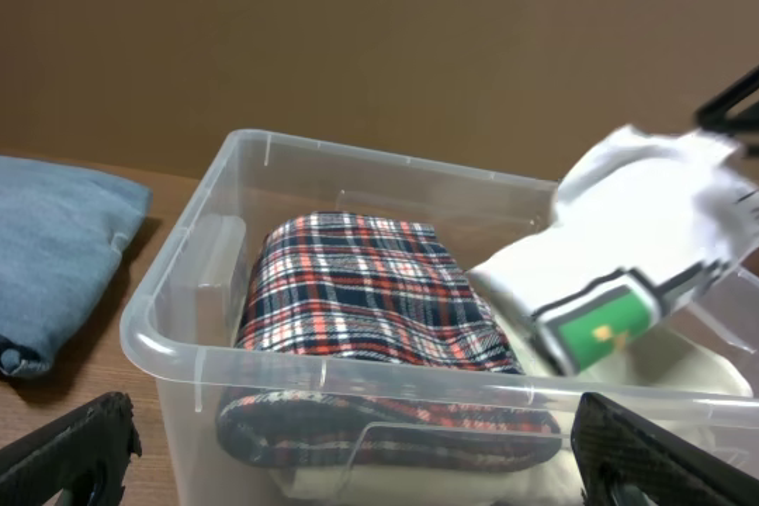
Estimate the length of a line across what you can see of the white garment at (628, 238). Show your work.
True size ≈ 12.2 cm
Endpoints: (571, 170), (684, 305)
Size in the image = sqrt((684 - 571)^2 + (305 - 170)^2) = 176 px
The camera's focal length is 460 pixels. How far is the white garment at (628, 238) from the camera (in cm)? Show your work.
Distance from the camera = focal length * true size / size in the image = 460 * 12.2 / 176 = 31.9 cm
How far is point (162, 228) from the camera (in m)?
0.474
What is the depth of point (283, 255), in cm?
31.5
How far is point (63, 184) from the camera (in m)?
0.407
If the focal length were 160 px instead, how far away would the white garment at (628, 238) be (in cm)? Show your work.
Distance from the camera = focal length * true size / size in the image = 160 * 12.2 / 176 = 11.1 cm
